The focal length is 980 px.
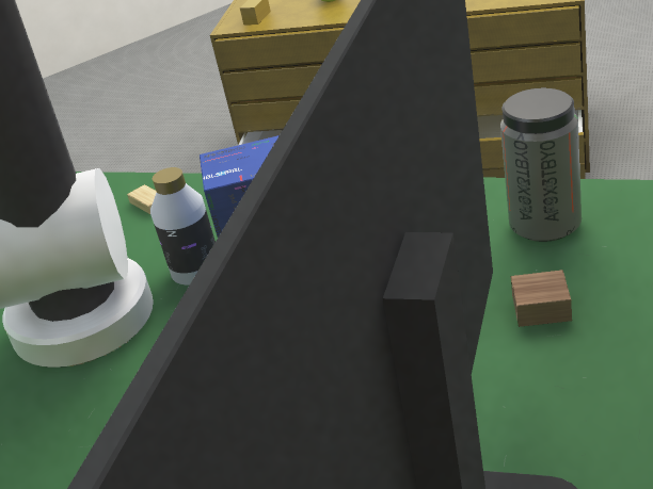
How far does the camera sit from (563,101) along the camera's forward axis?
89.4 centimetres

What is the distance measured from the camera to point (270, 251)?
1.089 ft

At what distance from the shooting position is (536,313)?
847 millimetres

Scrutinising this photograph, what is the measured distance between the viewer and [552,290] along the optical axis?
852 mm

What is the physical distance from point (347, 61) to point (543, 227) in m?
0.56

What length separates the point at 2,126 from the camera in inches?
32.36

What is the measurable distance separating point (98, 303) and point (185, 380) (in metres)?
0.69

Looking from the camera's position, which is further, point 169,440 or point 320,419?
point 320,419

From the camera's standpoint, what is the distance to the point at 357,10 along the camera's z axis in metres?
0.45

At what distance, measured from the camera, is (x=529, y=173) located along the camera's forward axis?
35.65 inches

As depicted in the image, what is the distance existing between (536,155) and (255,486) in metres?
0.63

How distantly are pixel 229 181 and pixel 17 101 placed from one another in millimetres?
189

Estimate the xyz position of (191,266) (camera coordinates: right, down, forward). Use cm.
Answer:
(-13.5, 2.2, 98.6)

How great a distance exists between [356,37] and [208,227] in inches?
22.76

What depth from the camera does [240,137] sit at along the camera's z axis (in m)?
2.42

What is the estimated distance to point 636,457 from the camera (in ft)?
2.35

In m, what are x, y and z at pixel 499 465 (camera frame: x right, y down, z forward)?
(0.130, 0.165, 0.734)

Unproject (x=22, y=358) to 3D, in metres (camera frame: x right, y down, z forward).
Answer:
(-0.289, 0.109, 0.938)

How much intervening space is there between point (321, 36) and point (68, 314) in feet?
4.61
